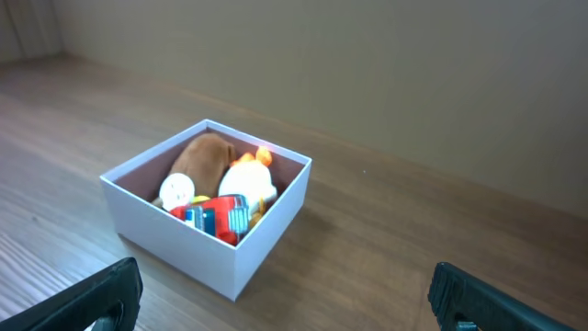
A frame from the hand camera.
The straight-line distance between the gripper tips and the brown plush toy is 13 inches.
